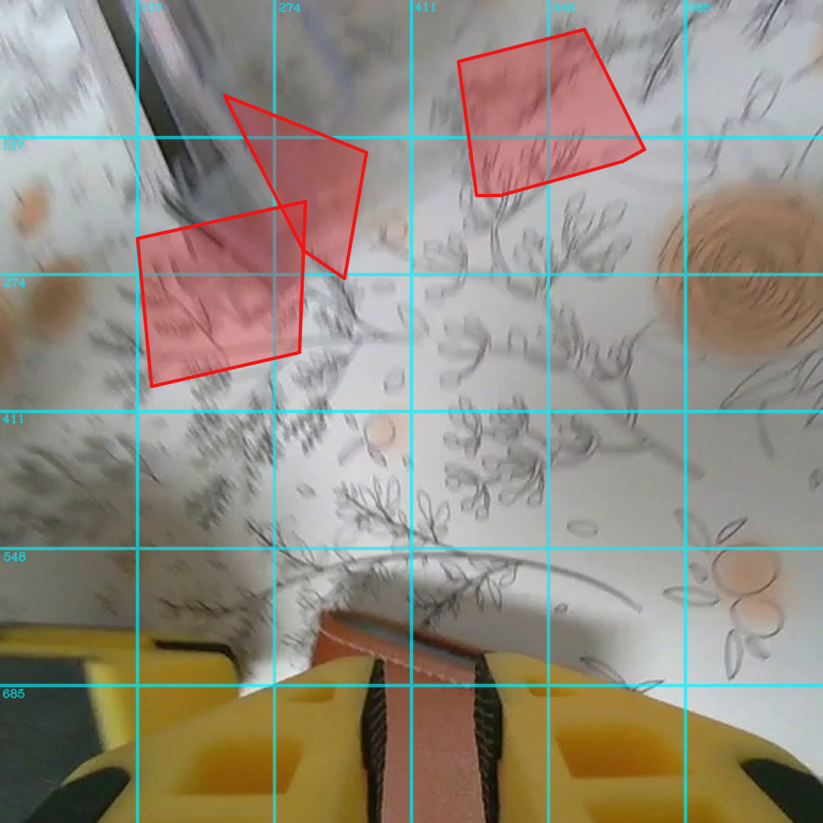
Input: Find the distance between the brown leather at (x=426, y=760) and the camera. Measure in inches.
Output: Approx. 7 inches
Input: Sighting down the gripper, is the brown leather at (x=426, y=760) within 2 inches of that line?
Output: Nope
